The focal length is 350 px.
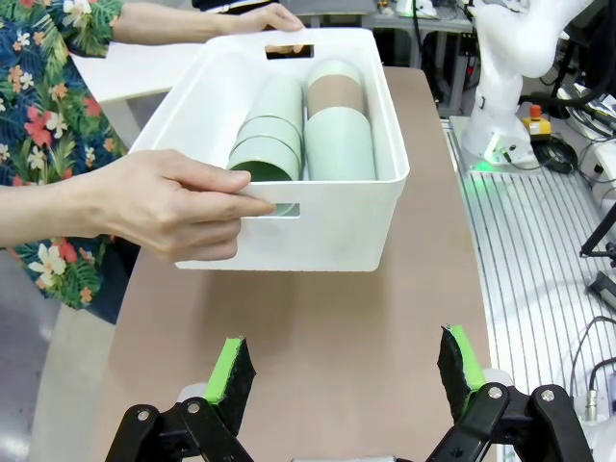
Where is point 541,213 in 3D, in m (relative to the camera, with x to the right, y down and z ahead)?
(0.585, -0.062, 0.745)

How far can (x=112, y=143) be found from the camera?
0.614 meters

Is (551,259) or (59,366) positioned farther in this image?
(59,366)

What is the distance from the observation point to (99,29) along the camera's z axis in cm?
47.6

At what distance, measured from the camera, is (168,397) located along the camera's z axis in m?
0.449

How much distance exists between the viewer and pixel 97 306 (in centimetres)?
63.4

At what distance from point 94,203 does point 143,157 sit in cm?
5.4

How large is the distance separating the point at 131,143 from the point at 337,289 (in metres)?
2.056

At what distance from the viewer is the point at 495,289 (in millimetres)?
648

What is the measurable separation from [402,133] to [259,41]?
39.1 centimetres

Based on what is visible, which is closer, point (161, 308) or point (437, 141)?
point (161, 308)

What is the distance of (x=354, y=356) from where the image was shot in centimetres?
47.0

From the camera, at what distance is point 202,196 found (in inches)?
9.53

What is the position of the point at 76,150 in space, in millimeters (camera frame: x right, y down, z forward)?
(-415, -155, 514)

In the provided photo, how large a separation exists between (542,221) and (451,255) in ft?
1.280

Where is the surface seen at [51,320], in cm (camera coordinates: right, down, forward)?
(-142.8, 46.2, 152.7)

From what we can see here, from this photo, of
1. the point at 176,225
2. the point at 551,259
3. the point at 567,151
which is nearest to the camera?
the point at 176,225

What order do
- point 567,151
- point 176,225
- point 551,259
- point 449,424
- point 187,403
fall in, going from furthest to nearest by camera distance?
1. point 567,151
2. point 551,259
3. point 449,424
4. point 176,225
5. point 187,403

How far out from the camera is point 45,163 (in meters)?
0.447

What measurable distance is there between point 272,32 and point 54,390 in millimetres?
1829

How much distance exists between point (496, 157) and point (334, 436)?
2.578 feet

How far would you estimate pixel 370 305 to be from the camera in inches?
20.19

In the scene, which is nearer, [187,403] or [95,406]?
[187,403]
